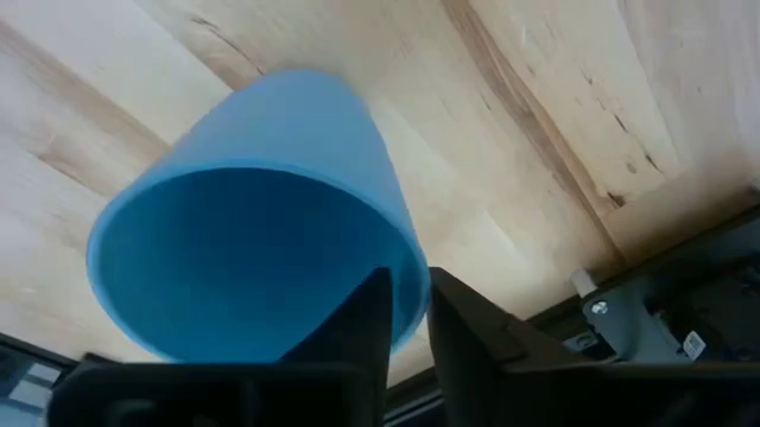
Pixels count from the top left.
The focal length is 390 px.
Relative to the jaws, the side-to-side position of the light-blue cup is 5.9 cm to the left.
Along the gripper's pointing direction, the light-blue cup lies ahead of the fingertips by 3.3 cm.
